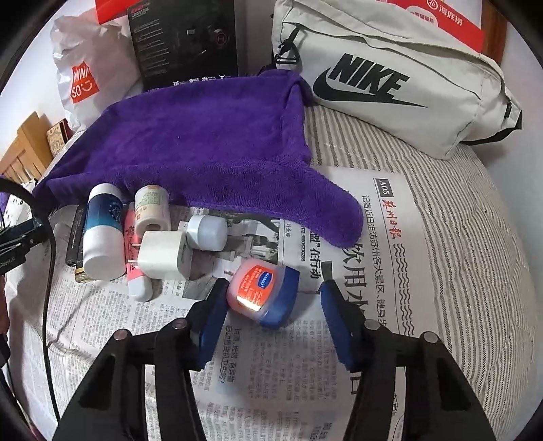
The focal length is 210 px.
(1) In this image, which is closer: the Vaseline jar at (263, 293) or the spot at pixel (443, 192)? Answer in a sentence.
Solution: When the Vaseline jar at (263, 293) and the spot at pixel (443, 192) are compared by distance to the camera, the closer is the Vaseline jar at (263, 293).
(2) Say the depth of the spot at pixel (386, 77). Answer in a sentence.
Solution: Looking through the camera, the spot at pixel (386, 77) is about 16.5 centimeters away.
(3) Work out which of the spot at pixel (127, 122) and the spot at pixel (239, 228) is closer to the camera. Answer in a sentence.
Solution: Between the spot at pixel (239, 228) and the spot at pixel (127, 122), the nearer to the camera turns out to be the spot at pixel (239, 228).
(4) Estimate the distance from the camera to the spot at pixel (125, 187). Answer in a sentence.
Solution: The photo places the spot at pixel (125, 187) at a depth of 14.0 centimeters.
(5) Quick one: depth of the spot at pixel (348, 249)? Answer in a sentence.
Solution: Along the camera's viewing axis, the spot at pixel (348, 249) is 13.6 centimeters out.
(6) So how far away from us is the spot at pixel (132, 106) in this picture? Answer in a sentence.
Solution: Looking through the camera, the spot at pixel (132, 106) is about 24.6 centimeters away.
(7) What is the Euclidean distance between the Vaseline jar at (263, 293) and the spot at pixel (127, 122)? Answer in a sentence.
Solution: The 3D distance between the Vaseline jar at (263, 293) and the spot at pixel (127, 122) comes to 35.1 centimeters.
